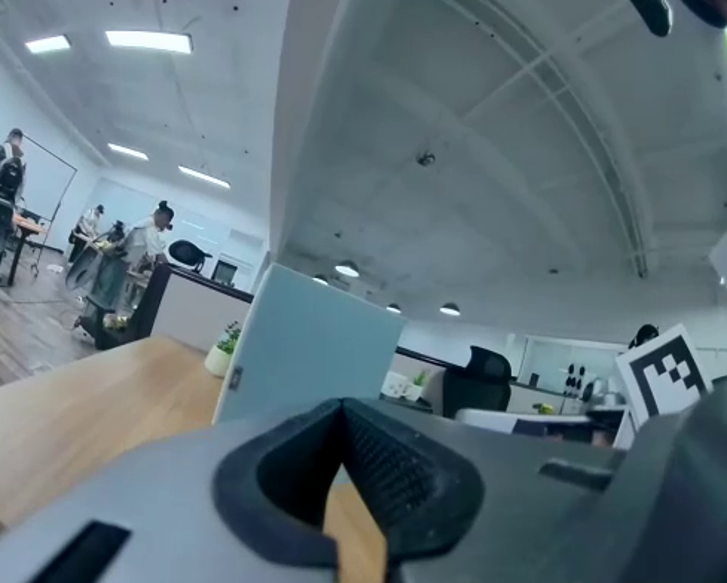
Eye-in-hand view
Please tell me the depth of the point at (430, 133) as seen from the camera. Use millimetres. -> I'd estimate 2406 millimetres.
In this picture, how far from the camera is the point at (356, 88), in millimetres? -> Around 2042 millimetres.
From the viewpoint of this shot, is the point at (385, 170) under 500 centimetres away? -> yes
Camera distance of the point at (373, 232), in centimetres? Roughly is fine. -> Estimated at 487 centimetres.
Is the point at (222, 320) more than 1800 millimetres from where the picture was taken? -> no
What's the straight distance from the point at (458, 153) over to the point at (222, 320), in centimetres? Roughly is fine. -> It comes to 317 centimetres.
